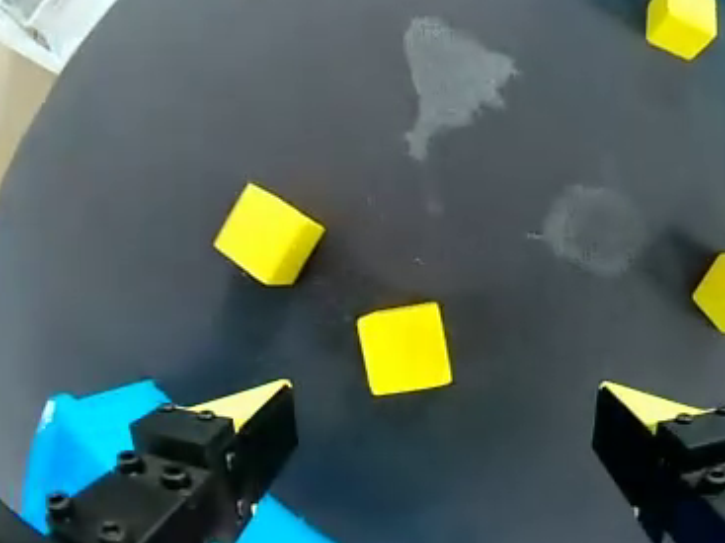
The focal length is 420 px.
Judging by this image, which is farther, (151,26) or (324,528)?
(151,26)

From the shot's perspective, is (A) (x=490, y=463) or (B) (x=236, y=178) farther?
(B) (x=236, y=178)

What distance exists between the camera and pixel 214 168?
20.0cm

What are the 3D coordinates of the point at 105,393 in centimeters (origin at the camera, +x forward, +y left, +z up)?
(16.2, 12.2, -5.8)

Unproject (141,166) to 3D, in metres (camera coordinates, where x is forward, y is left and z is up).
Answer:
(0.210, 0.130, 0.055)

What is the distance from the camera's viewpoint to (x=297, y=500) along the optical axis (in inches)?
7.44

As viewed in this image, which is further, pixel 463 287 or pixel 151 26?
pixel 151 26

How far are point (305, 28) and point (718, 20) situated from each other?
0.25 m

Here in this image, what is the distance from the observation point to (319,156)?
189 millimetres

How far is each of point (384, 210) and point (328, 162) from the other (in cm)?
3.5

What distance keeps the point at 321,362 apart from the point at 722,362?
201 millimetres

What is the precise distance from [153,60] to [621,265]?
0.940 feet

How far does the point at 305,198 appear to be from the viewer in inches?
7.46

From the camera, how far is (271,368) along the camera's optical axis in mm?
191

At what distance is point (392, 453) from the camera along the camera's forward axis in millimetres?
180

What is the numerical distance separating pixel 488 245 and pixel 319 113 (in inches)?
4.00

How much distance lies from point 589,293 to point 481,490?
0.348 ft

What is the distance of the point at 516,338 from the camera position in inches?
6.71

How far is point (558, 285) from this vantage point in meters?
0.17

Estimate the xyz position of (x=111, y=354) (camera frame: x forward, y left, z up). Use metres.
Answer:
(0.212, 0.151, -0.051)

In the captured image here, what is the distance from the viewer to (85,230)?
0.22 meters
